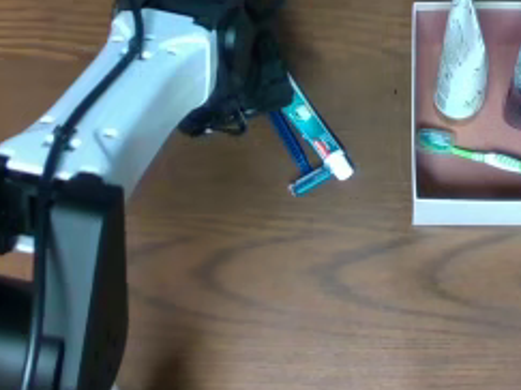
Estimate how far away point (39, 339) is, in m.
0.473
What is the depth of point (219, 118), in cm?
82.1
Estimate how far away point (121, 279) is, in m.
0.505
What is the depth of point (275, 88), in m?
0.824
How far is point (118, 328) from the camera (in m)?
0.518
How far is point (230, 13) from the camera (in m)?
0.655
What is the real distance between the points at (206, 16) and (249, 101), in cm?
19.6
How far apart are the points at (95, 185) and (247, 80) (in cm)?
30.7
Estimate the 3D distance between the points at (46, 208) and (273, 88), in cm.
34.9
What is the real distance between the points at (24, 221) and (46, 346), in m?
0.067
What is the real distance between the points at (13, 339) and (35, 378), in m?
0.021
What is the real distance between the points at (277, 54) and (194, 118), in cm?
8.8
